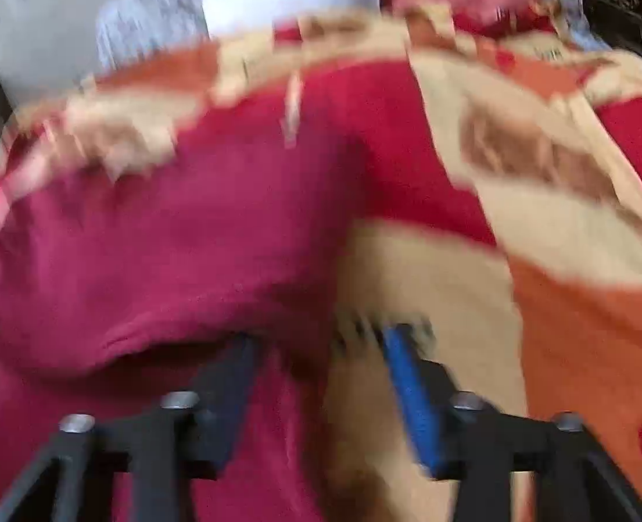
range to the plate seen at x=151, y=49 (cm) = Plate not found.
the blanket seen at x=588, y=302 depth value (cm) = 16.1
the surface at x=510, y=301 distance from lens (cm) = 16.6
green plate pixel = Green plate not found.
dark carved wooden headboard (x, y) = Dark carved wooden headboard not visible.
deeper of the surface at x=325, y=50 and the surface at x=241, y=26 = surface at x=241, y=26
